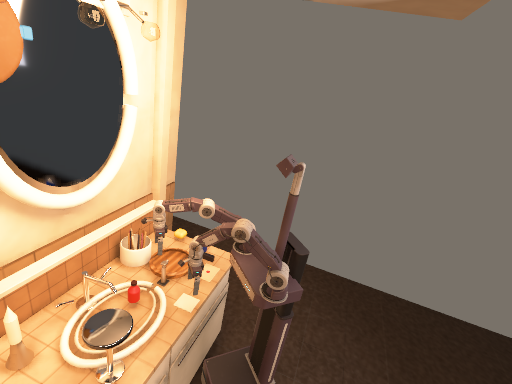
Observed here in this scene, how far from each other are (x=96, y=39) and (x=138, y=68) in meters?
0.48

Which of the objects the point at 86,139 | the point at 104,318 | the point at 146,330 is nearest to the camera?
the point at 104,318

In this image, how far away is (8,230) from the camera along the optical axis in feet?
5.30

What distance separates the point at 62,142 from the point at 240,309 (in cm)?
211.7

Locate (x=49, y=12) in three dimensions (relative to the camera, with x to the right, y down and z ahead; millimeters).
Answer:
(-1045, -908, 1415)

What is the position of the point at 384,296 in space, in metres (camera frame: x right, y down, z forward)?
(1.556, 1.265, 3.386)

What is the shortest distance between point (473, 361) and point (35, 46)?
424.5 cm

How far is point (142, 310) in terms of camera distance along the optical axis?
1.59 meters

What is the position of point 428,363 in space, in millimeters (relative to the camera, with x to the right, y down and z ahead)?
(1622, 1613, 2630)

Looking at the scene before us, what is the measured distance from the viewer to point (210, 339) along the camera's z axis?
2.22m

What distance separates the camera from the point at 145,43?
2169mm

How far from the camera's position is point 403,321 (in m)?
3.06

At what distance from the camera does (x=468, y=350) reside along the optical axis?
2.86m

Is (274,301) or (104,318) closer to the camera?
(104,318)

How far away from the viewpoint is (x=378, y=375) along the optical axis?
2.43m

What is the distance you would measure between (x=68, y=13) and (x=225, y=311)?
8.453 ft

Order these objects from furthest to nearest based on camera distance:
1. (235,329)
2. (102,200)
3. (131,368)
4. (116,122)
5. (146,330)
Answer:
(235,329), (102,200), (116,122), (146,330), (131,368)

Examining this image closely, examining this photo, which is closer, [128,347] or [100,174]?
[128,347]

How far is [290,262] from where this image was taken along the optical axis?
5.106 feet

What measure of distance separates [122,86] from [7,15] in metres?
0.80

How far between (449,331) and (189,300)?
9.793 ft

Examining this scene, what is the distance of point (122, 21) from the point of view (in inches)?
69.57
